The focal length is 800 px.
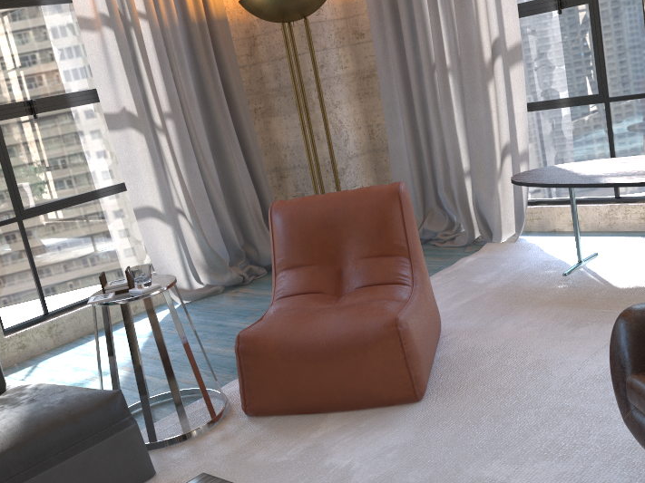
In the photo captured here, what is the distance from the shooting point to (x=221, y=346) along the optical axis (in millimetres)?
4305

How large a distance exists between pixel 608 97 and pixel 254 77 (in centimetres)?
255

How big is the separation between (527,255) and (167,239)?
2309mm

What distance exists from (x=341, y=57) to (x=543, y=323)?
300cm

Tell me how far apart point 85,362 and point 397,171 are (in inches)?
100

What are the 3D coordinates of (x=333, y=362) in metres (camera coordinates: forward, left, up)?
(3.12, -0.04, -0.47)

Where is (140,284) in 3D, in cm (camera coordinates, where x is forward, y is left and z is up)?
(319, 72, -17)

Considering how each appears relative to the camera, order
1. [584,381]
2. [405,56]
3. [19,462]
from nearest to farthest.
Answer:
[19,462], [584,381], [405,56]

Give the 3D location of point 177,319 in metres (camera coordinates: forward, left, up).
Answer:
(3.24, 0.58, -0.31)

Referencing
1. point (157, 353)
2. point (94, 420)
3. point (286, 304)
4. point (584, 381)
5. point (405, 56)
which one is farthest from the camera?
point (405, 56)

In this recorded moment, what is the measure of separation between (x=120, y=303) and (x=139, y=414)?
27.6 inches

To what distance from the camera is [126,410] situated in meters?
2.88

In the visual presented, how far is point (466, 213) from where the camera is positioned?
17.5 feet

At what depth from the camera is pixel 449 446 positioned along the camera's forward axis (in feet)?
8.95

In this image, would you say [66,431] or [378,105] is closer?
[66,431]

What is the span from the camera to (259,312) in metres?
4.81

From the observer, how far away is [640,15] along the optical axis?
4622 millimetres

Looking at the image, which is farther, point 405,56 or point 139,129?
point 405,56

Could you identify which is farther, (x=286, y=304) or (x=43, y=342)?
(x=43, y=342)

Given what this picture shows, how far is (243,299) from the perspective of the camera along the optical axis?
516 centimetres

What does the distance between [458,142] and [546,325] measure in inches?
77.2

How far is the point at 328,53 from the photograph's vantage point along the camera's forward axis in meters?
5.87

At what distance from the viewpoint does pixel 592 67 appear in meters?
4.90
